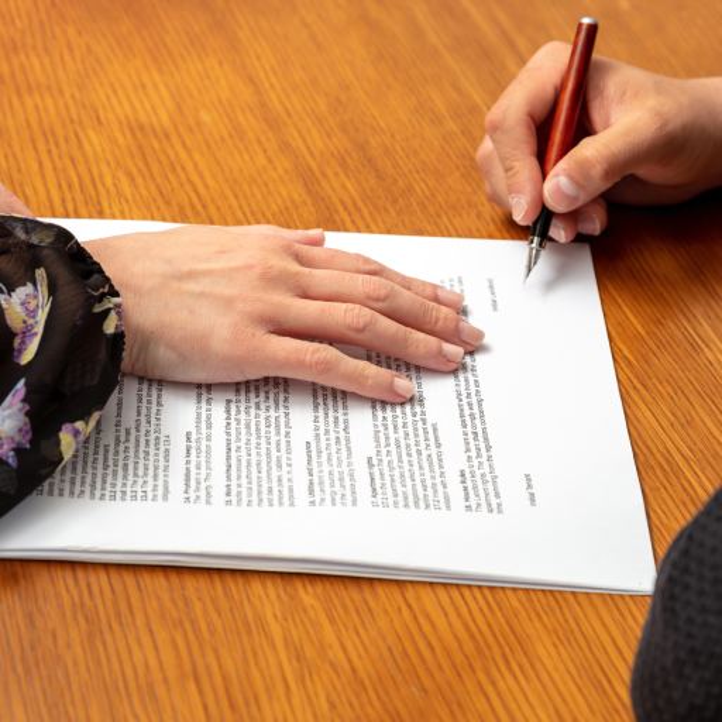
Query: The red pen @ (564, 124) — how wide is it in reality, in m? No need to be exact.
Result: 0.01 metres.
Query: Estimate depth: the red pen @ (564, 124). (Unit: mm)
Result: 774 millimetres.
